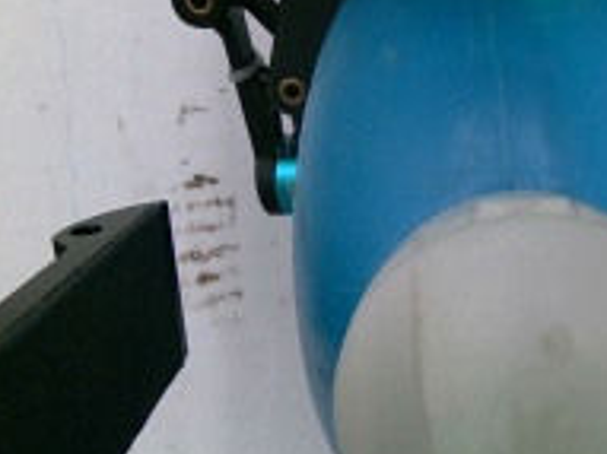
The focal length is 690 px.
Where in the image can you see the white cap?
(535, 392)

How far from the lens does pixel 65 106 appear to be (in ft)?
1.137

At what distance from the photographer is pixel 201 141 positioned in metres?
0.332

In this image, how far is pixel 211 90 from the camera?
1.081 feet

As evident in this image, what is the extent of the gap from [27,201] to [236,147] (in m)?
0.104

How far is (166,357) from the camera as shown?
0.105m

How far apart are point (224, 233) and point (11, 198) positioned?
104mm

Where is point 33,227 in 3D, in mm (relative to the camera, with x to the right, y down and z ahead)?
(-124, 0, 352)

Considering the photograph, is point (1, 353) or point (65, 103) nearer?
point (1, 353)

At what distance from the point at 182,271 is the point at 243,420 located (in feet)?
0.246

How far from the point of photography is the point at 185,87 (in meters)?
0.332

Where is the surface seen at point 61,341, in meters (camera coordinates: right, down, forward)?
(-0.025, 0.012, 0.080)

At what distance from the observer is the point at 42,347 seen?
0.077 m

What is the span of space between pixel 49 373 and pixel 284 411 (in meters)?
0.259

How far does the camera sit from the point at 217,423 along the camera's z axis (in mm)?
334

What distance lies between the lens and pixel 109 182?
343 mm

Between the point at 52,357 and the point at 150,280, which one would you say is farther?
the point at 150,280

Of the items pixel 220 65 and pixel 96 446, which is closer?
pixel 96 446
